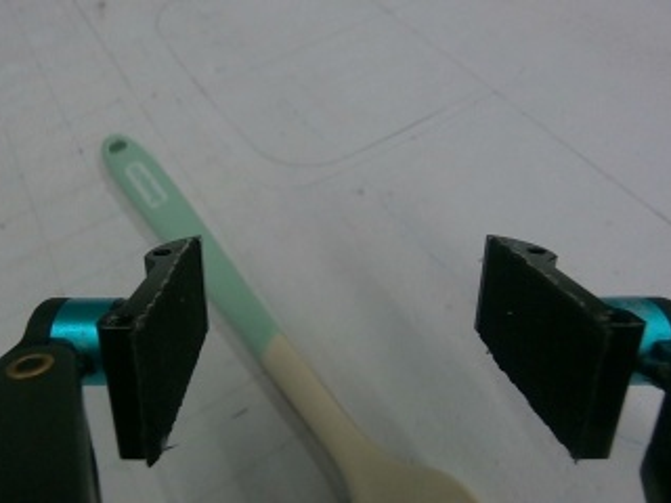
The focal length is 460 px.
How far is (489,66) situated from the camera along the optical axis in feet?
0.667

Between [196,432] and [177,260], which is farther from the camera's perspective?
[196,432]

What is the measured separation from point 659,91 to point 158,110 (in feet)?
0.675

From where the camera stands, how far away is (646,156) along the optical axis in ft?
0.585

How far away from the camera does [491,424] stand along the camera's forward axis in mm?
125

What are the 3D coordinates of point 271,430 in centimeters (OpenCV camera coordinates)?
(-1.7, 4.8, 12.1)

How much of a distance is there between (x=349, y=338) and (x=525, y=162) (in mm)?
96

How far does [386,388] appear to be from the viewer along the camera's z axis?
129mm

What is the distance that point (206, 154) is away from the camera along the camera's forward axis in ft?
0.564

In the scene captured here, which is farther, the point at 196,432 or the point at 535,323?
the point at 196,432

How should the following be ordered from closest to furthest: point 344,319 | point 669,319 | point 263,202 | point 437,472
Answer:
1. point 669,319
2. point 437,472
3. point 344,319
4. point 263,202

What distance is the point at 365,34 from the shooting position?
0.214 m

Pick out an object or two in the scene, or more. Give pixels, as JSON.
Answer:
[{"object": "spoon", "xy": [212, 281]}]

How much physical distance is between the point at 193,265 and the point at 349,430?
62 mm

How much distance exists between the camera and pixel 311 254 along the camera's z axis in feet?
0.493

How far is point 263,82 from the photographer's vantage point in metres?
0.194

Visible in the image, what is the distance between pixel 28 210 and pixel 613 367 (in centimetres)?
17.7

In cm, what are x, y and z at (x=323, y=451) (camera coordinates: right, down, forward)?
(-0.3, 5.2, 11.9)
